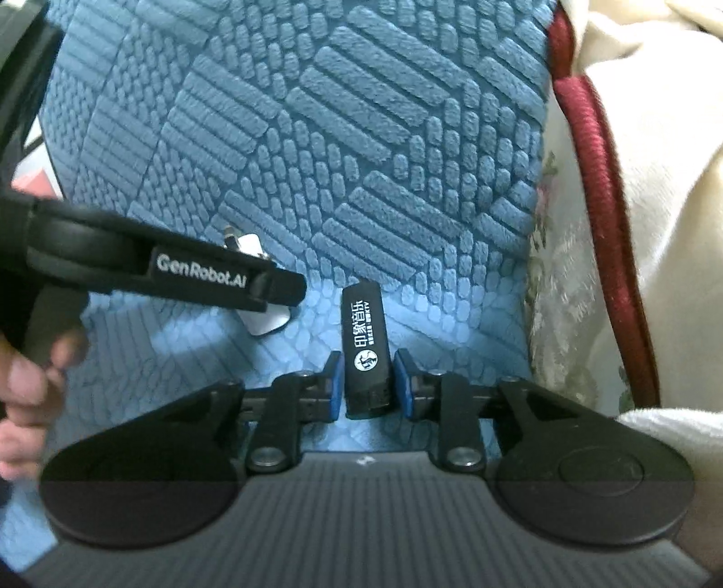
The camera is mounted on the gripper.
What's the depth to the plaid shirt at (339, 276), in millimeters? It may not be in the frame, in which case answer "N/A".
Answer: N/A
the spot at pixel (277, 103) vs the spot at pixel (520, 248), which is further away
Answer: The spot at pixel (520, 248)
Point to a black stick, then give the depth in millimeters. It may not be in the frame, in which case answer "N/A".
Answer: (366, 353), 142 millimeters
